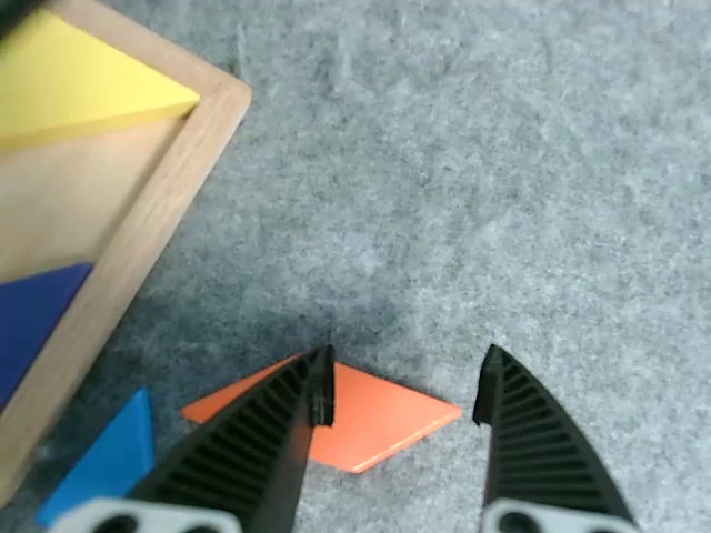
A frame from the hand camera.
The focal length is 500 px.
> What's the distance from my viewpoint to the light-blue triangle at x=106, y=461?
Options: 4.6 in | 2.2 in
4.6 in
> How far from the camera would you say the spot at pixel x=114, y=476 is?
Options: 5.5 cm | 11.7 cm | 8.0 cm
11.7 cm
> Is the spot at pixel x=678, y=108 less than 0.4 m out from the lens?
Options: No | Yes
Yes
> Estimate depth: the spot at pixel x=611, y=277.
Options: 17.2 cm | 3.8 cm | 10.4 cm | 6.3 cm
17.2 cm
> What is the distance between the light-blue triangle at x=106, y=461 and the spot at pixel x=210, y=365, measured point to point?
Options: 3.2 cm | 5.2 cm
3.2 cm
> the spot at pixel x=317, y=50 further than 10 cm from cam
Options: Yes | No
Yes
